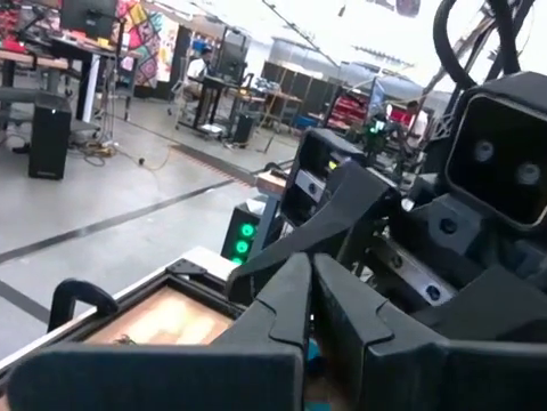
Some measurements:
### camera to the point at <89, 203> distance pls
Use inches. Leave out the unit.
110

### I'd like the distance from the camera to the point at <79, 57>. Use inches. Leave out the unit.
148

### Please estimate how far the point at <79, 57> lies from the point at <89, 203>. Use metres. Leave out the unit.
1.86

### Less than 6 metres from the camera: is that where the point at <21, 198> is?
yes

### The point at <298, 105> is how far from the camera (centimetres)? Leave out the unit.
541

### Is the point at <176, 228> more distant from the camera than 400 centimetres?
no

